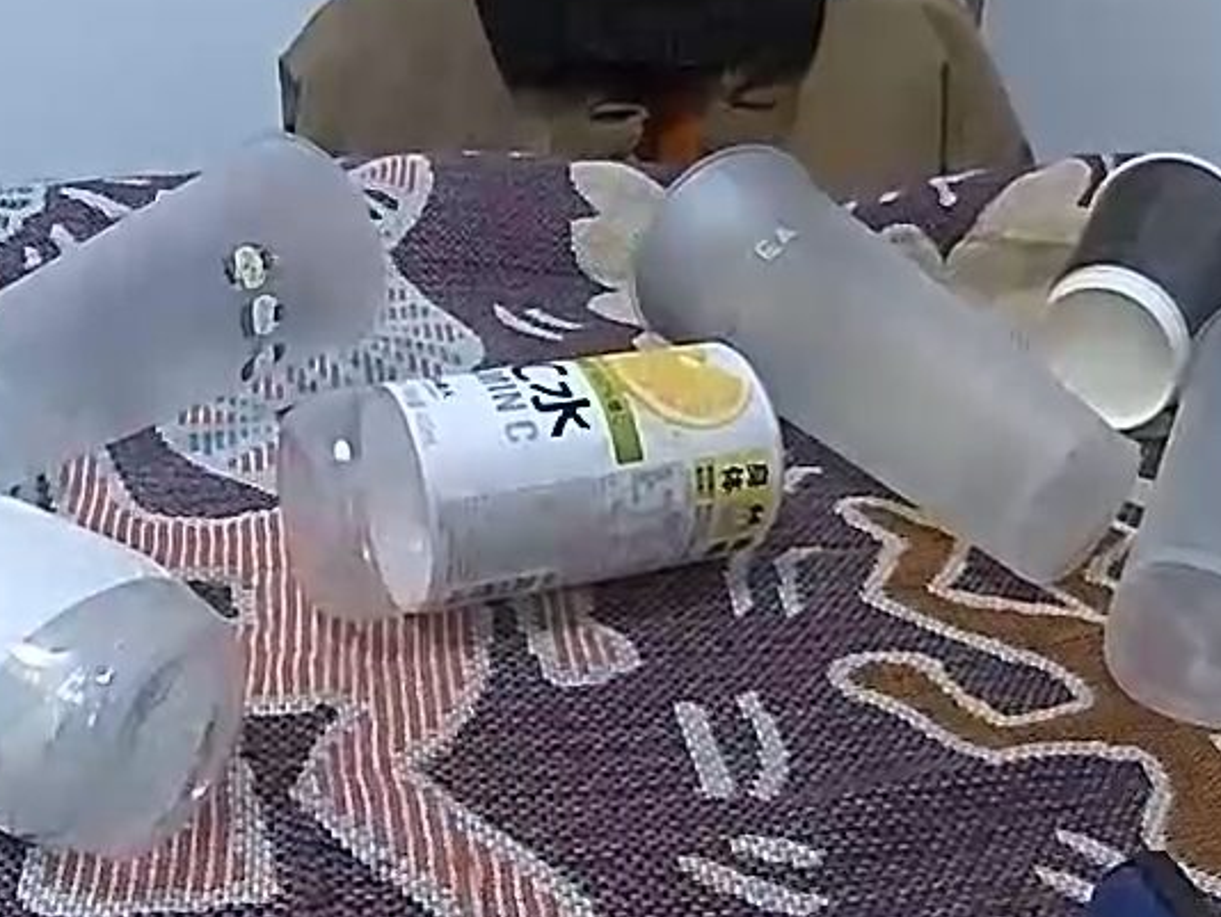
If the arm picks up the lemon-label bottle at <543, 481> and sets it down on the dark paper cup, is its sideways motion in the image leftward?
No.

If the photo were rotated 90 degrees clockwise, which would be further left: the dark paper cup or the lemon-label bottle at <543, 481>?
The lemon-label bottle.

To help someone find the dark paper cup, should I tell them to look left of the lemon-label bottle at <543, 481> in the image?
No.

